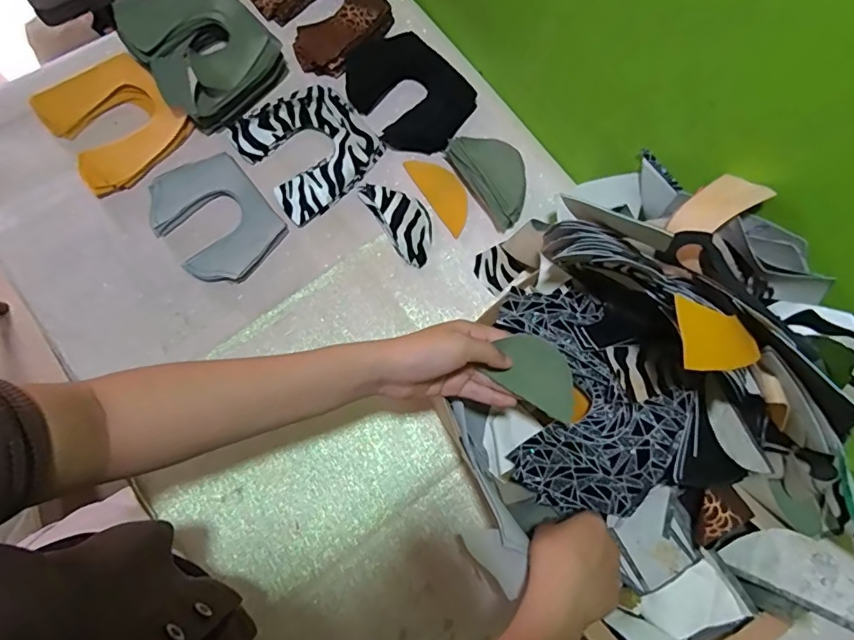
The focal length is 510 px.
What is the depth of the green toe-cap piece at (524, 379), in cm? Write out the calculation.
Opposite edges: (481, 368), (570, 422)
Real span ≈ 8.7 cm
Apparent span = √((570 - 481)² + (422 - 368)²) = 104 px
Depth = focal length · real span / apparent span = 510 · 8.7 / 104 = 42.7 cm
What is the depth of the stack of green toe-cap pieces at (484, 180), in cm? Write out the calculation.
Opposite edges: (456, 137), (517, 221)
Real span ≈ 12.4 cm
Apparent span = √((517 - 456)² + (221 - 137)²) = 104 px
Depth = focal length · real span / apparent span = 510 · 12.4 / 104 = 60.8 cm
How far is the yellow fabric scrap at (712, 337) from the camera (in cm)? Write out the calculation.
Opposite edges: (681, 339), (755, 340)
Real span ≈ 5.3 cm
Apparent span = √((755 - 681)² + (340 - 339)²) = 74 px
Depth = focal length · real span / apparent span = 510 · 5.3 / 74 = 36.5 cm
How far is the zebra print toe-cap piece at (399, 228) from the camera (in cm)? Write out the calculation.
Opposite edges: (367, 183), (424, 265)
Real span ≈ 11.8 cm
Apparent span = √((424 - 367)² + (265 - 183)²) = 100 px
Depth = focal length · real span / apparent span = 510 · 11.8 / 100 = 60.2 cm
